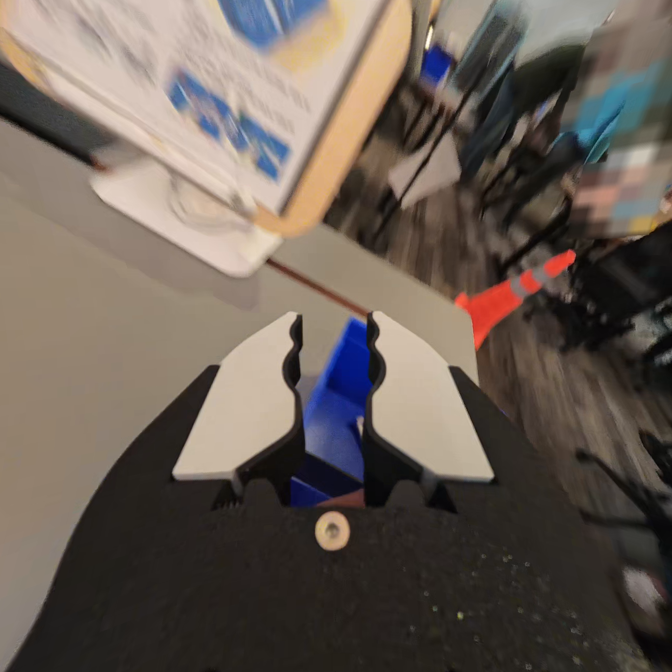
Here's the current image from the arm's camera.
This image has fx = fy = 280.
Input: From this vantage point, how far off is the blue plastic bin seen at column 342, row 367? Tell me briefly.
Output: Roughly 35 cm from the viewpoint.
Input: I'd like the distance from the camera to the spot at column 27, row 382. Tell me briefly.
Output: Approximately 24 cm.
Input: Length of the straight line joining the spot at column 565, row 282 and the blue plastic bin seen at column 342, row 367? Tell me briefly.
Output: Roughly 401 cm.
Input: If I'm looking through this camera, how far away is the spot at column 20, row 628? Answer in a sentence.
Output: It's roughly 18 cm from the lens.
Input: The spot at column 249, row 167: more than 21 cm from the lens or not? (Y/N)
Output: Y
Input: Work out how far the spot at column 447, row 311 is from the camera's viewpoint. Answer in a sentence.
Output: I'd say 58 cm.
